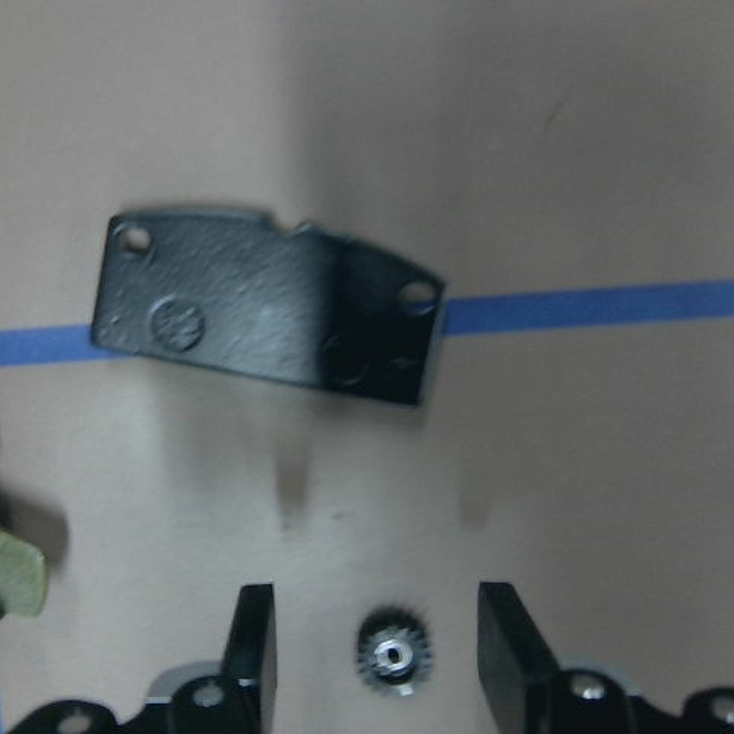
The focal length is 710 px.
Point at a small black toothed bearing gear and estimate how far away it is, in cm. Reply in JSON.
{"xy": [393, 638], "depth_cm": 20.6}
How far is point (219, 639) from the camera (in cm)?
20.7
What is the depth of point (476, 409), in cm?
19.7
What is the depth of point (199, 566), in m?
0.20
